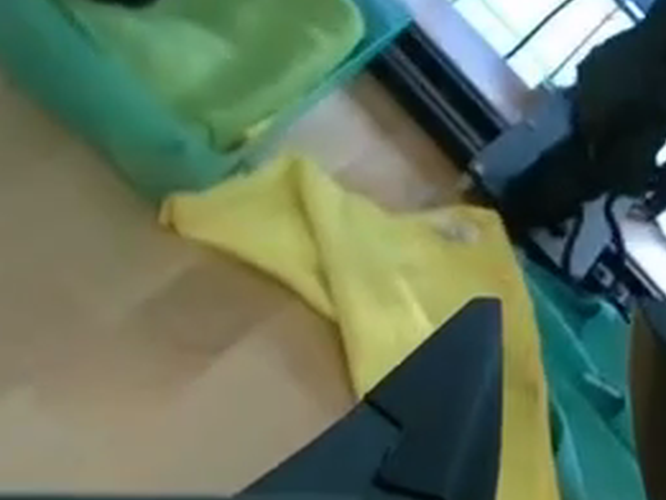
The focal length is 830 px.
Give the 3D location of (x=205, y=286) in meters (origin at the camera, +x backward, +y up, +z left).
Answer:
(-0.479, -0.020, 0.067)

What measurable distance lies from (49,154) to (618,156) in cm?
36.9

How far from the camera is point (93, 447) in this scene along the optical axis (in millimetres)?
406

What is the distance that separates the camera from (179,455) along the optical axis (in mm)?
422

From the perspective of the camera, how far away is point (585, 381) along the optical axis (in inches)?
22.54

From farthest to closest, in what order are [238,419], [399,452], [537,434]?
[537,434] → [238,419] → [399,452]

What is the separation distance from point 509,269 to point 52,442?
0.31 metres

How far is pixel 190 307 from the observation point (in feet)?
1.53

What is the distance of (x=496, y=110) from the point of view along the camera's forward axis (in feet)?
2.28

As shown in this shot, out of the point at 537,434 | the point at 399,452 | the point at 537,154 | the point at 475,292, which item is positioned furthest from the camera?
the point at 537,154

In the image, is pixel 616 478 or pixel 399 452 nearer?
pixel 399 452

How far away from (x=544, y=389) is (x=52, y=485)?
291mm

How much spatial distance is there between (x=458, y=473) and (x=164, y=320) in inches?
15.95

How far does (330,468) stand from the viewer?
65 millimetres

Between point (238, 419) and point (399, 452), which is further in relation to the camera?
point (238, 419)

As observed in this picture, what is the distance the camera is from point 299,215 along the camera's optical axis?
0.52 metres

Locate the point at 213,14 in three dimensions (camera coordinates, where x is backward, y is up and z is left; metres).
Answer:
(-0.524, 0.146, 0.072)

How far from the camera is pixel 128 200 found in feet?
1.59

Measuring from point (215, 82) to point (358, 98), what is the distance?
0.17 m

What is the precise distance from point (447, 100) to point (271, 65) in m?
0.20

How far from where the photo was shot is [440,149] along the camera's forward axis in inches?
25.78

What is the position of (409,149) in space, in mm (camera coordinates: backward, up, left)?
(-633, 78, -60)

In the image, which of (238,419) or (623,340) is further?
(623,340)
